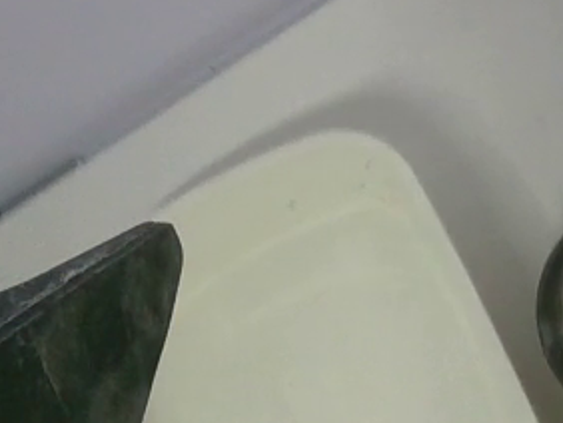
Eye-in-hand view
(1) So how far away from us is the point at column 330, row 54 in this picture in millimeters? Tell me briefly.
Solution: Approximately 580 millimeters.
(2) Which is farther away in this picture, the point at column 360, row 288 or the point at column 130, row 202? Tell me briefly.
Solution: The point at column 130, row 202, it's more distant.
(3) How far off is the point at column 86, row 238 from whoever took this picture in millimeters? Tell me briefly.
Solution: Looks like 650 millimeters.
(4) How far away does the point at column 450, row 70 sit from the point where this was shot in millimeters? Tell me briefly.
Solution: That's 531 millimeters.
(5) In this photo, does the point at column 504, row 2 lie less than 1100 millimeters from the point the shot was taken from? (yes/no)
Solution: yes
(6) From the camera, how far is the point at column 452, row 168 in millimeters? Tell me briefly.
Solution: 516 millimeters or so.
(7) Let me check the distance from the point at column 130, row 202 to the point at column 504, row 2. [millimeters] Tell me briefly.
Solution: Best guess: 323 millimeters.
